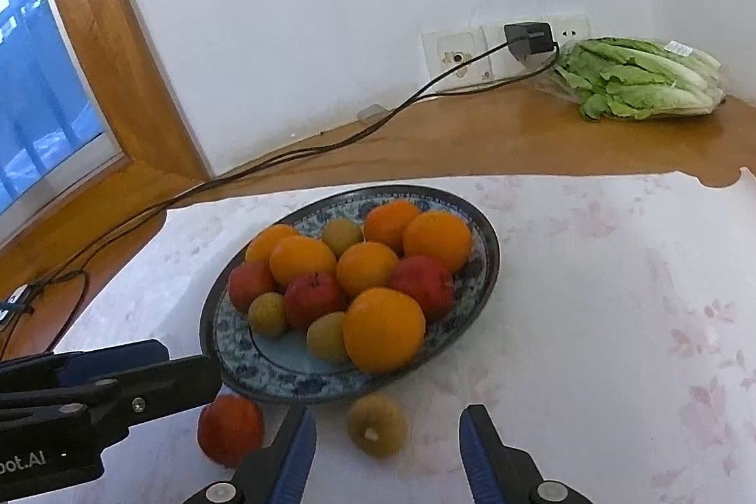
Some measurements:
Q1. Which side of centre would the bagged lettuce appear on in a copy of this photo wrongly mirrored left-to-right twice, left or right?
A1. right

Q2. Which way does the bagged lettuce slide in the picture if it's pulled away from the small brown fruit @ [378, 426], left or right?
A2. right

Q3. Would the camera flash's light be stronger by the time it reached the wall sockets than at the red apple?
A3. no

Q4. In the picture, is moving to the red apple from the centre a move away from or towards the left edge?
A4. towards

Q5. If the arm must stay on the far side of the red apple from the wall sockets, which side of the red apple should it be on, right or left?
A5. left

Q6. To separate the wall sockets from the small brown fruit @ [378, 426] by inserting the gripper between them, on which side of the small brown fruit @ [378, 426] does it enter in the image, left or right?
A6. right

